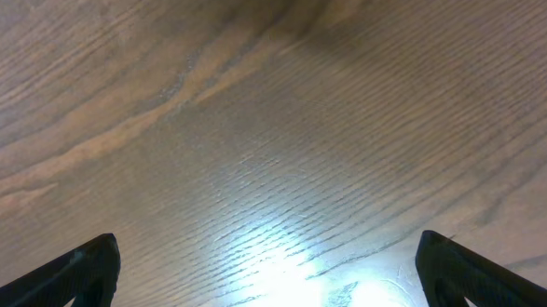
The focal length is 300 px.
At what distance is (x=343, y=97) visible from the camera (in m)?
0.220

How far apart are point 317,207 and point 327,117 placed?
0.069m

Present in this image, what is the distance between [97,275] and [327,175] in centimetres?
17.1

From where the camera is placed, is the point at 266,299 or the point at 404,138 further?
the point at 266,299

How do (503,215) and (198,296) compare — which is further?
(198,296)

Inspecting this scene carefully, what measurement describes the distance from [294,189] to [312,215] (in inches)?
0.97

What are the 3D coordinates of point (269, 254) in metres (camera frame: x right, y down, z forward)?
(-0.003, 0.080, 0.242)

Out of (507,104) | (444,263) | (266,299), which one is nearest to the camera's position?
(444,263)

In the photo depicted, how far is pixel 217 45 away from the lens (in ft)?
0.736

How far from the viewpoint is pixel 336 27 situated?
8.44 inches

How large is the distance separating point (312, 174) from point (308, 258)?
0.067m

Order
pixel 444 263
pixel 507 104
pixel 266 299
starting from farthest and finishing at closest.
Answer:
1. pixel 266 299
2. pixel 507 104
3. pixel 444 263

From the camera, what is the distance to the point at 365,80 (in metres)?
0.217

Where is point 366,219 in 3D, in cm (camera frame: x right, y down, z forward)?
(7.0, 4.9, 23.1)

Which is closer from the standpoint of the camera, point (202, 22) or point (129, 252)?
point (202, 22)

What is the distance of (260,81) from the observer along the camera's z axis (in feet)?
0.737

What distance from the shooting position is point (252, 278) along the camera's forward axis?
24.6cm

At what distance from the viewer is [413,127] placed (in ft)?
0.717

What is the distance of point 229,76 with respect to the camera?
22.7 centimetres

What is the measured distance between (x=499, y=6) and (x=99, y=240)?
0.264 meters

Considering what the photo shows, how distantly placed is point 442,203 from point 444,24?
126mm

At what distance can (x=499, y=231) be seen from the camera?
0.729ft

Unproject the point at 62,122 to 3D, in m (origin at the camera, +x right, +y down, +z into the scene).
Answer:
(-0.175, -0.026, 0.244)
